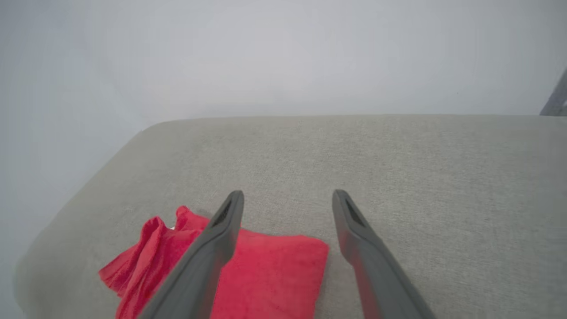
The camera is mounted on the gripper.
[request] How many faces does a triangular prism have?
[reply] Five faces
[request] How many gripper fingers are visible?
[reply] Two gripper fingers are visible.
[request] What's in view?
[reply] Red cloth, greyish surface, pale background, gripper fingers
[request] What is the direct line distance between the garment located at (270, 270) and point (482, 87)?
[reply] 22.1 inches
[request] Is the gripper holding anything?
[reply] No, its jaws are open with nothing gripped between them.
